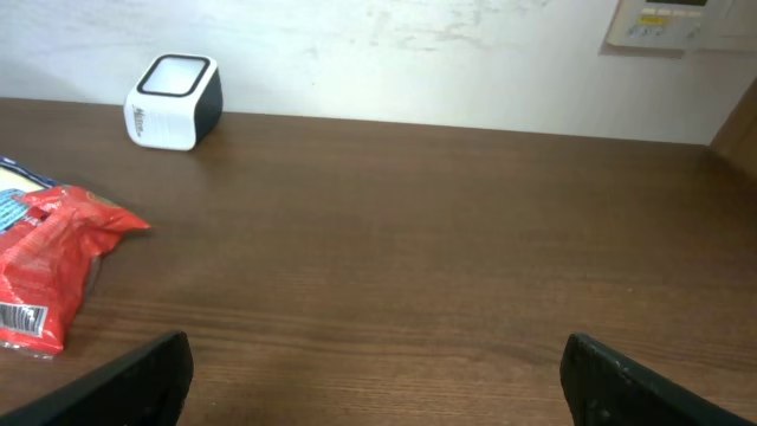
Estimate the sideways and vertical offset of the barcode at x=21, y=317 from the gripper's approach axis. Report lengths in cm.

23.2 to the left / 9.6 down

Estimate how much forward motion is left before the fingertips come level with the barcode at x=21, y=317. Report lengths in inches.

4.9

